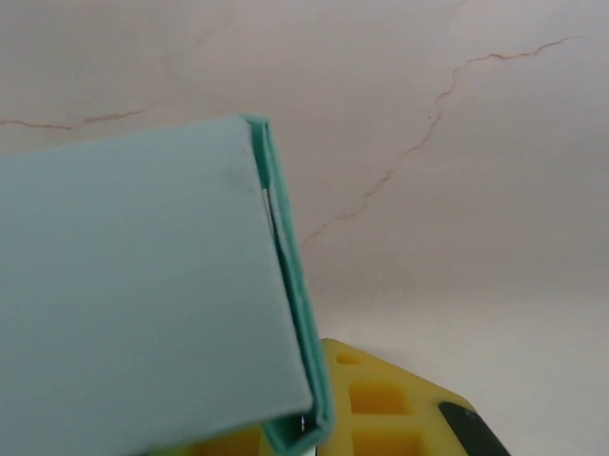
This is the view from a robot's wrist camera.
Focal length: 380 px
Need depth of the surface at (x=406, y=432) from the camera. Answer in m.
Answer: The distance between the lens and the surface at (x=406, y=432) is 0.058 m.
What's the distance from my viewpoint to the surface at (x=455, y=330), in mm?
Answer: The camera is separated from the surface at (x=455, y=330) by 171 mm.
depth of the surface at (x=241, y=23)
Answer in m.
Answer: Measured from the camera, the surface at (x=241, y=23) is 0.192 m away.
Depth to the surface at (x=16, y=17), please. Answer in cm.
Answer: The camera is separated from the surface at (x=16, y=17) by 18.2 cm.
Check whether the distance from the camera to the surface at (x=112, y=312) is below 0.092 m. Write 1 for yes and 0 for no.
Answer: 1
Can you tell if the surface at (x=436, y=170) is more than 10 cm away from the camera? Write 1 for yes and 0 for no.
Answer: 1
